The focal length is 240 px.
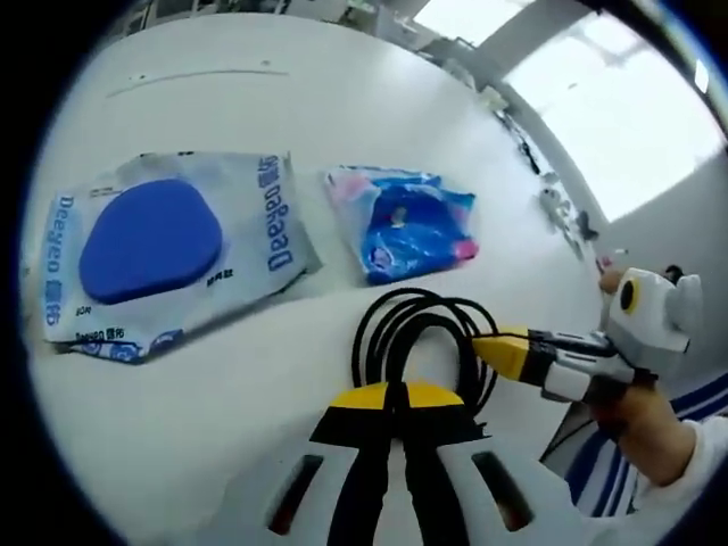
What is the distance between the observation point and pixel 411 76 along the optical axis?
1.394 ft

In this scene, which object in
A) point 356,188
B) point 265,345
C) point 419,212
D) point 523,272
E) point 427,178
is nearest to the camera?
point 265,345

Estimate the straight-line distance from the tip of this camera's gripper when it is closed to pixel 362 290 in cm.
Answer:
5.9

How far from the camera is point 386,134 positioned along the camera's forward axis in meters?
0.249

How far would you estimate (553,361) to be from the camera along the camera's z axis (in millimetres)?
121

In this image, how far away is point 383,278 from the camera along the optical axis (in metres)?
0.166

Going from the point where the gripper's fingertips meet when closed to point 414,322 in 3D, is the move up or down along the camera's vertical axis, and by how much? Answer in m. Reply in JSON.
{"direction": "up", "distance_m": 0.024}

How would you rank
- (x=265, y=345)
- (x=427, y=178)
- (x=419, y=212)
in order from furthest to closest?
(x=427, y=178)
(x=419, y=212)
(x=265, y=345)

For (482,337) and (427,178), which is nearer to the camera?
(482,337)

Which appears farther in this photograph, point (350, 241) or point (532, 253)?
point (532, 253)

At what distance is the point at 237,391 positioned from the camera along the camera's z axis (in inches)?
3.88

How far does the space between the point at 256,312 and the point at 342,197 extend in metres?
0.096

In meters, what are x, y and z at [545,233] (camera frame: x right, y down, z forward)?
(0.341, -0.102, 0.436)

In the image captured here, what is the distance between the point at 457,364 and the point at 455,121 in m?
0.472

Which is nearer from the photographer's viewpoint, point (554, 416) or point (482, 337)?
point (482, 337)

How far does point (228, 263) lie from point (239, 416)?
8.3cm

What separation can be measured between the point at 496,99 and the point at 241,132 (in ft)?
3.636

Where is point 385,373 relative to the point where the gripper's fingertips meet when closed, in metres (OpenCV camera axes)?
(0.001, 0.008, 0.020)

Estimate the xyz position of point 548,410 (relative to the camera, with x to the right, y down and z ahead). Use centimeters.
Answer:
(21.6, 17.2, 23.6)

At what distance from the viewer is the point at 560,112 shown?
1278mm

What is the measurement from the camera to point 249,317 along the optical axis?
0.383ft

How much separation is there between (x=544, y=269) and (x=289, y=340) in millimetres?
404

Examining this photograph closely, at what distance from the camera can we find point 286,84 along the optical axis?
0.199 metres

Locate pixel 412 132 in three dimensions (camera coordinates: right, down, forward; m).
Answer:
(0.034, -0.202, 0.284)

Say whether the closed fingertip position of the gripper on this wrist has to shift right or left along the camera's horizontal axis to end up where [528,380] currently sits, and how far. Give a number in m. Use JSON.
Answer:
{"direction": "right", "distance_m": 0.096}

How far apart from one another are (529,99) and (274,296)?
2.494 metres

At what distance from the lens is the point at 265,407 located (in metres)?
0.103
